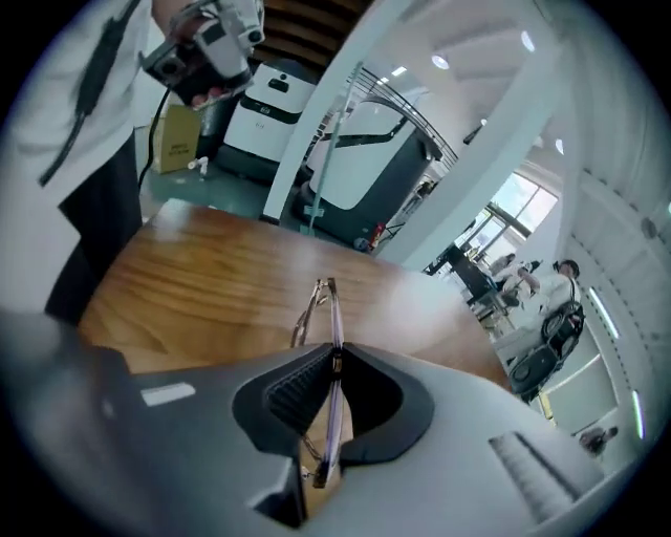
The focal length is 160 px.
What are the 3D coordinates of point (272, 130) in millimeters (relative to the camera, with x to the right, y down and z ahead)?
(-521, -1071, 980)

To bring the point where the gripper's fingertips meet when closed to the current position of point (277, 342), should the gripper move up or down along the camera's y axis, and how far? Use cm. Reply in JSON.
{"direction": "down", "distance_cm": 2.4}

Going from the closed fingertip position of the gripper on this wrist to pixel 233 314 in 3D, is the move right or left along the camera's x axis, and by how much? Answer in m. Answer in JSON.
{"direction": "left", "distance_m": 0.097}

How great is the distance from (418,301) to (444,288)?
26.8 centimetres

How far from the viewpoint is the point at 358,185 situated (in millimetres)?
1017

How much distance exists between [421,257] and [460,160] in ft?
2.13

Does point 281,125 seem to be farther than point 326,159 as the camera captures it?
Yes

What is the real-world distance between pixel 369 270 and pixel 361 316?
0.13 metres

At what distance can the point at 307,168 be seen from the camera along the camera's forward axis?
155.8 centimetres

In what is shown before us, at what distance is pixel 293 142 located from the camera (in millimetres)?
627

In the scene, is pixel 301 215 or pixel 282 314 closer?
pixel 282 314

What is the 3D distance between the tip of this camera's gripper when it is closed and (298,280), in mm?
120

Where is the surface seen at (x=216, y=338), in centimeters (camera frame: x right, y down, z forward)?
(-10.8, 6.6, 11.4)

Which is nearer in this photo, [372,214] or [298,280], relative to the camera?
[298,280]

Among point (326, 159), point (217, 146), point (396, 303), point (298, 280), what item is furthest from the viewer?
point (217, 146)

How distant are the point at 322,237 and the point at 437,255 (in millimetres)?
830

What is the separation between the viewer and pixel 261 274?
18.8cm

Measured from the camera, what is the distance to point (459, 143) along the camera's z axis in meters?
4.41

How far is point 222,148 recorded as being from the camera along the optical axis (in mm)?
974

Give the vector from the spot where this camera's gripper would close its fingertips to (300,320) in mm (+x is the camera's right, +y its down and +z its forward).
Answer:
(-36, 10, 67)

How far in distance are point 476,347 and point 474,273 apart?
0.87 metres

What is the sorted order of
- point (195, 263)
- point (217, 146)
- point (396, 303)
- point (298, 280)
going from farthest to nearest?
point (217, 146), point (396, 303), point (298, 280), point (195, 263)

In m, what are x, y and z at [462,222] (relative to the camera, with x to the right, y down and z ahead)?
(0.741, -0.250, 0.776)

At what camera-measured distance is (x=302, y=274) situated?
0.23 meters

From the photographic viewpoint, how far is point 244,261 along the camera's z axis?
186mm

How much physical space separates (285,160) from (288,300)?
77.6 cm

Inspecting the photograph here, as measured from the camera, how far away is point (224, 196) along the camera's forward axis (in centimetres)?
88.7
